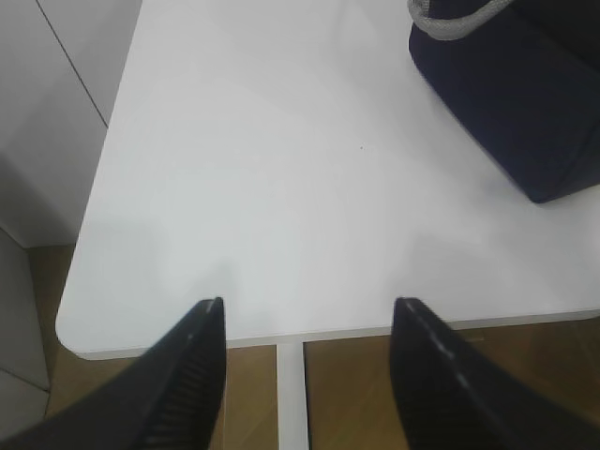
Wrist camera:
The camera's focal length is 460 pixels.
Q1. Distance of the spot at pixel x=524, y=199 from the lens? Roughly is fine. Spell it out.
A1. forty centimetres

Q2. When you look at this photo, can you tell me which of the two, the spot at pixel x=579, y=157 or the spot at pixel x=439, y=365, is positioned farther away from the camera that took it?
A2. the spot at pixel x=579, y=157

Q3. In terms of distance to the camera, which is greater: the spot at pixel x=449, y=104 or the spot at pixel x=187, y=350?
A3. the spot at pixel x=449, y=104

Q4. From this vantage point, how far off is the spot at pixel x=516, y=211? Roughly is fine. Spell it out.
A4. forty centimetres

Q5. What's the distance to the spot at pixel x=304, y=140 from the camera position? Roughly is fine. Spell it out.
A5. forty-six centimetres

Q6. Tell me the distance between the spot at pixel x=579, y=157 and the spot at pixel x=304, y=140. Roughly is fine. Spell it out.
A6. twenty-four centimetres

